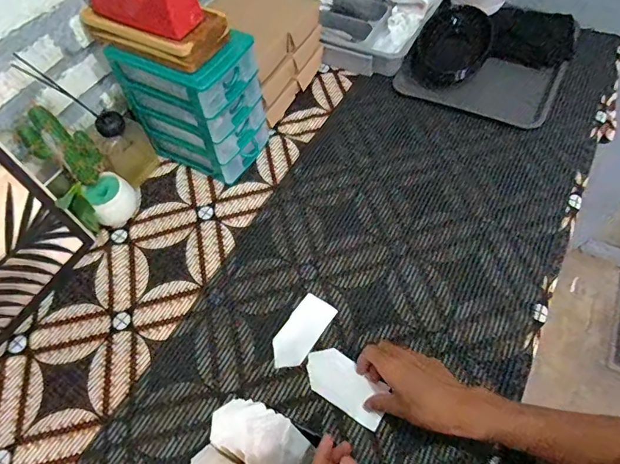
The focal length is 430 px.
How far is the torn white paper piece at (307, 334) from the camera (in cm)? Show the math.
Edge pixels: (323, 300), (275, 368)
Physical span ≈ 11.7 cm
Span in the image = √((323 - 275)² + (368 - 300)²) = 83 px
Depth = focal length × physical span / span in the image = 430 × 11.7 / 83 = 60.6 cm
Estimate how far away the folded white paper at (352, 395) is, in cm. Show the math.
Edge pixels: (307, 360), (383, 413)
Physical span ≈ 12.0 cm
Span in the image = √((383 - 307)² + (413 - 360)²) = 93 px
Depth = focal length × physical span / span in the image = 430 × 12.0 / 93 = 55.5 cm
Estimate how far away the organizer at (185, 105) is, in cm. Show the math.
Edge pixels: (110, 69), (258, 70)
Physical span ≈ 24.6 cm
Span in the image = √((258 - 110)² + (70 - 69)²) = 148 px
Depth = focal length × physical span / span in the image = 430 × 24.6 / 148 = 71.5 cm
